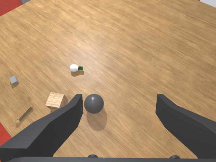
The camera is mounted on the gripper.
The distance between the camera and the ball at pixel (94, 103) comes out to forty-one centimetres.
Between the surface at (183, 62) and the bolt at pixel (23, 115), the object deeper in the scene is the surface at (183, 62).
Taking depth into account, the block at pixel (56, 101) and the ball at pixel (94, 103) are thirteen centimetres apart.
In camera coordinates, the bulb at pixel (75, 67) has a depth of fifty-two centimetres.
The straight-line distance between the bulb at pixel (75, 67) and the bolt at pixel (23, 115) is twenty-four centimetres.
